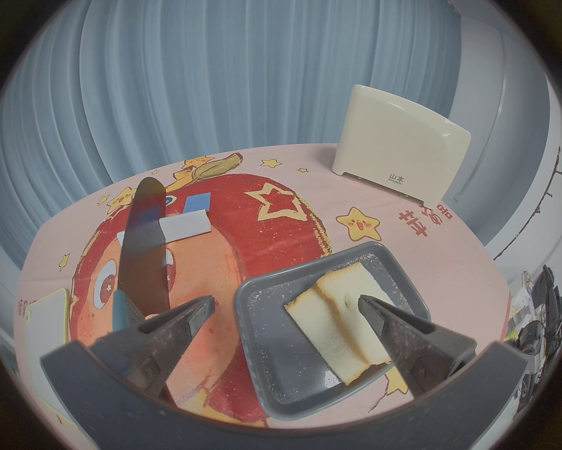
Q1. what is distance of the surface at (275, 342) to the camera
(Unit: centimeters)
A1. About 9.2 cm

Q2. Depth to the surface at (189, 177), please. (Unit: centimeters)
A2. About 25.4 cm

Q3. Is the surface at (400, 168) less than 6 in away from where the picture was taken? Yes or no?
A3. No

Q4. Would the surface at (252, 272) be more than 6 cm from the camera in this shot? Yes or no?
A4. Yes

